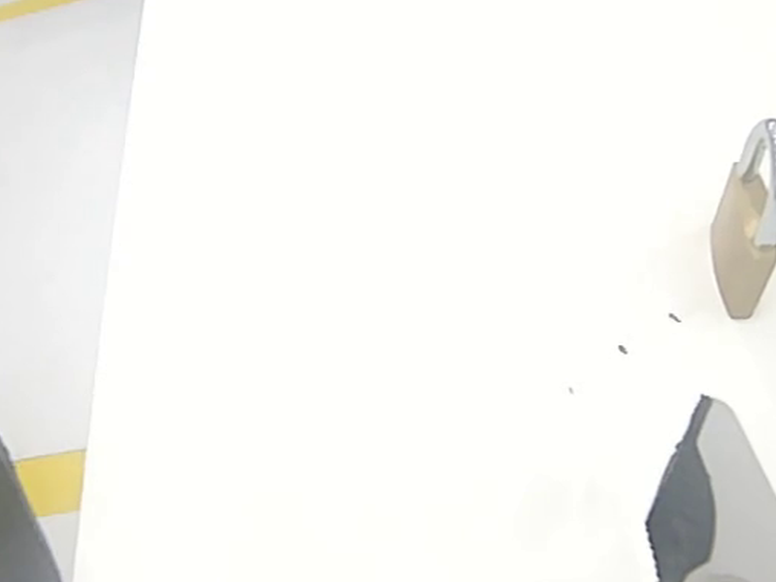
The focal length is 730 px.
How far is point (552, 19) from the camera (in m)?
0.366
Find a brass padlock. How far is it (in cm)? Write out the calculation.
Pixel: (752, 210)
Opposite edges: (727, 312), (774, 119)
Apparent size = sqrt((774 - 727)**2 + (312 - 119)**2) = 199 px
Actual size ~ 6.7 cm
Depth = focal length * actual size / apparent size = 730 * 6.7 / 199 = 24.6 cm
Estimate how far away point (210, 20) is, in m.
0.427
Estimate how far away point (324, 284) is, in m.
0.307
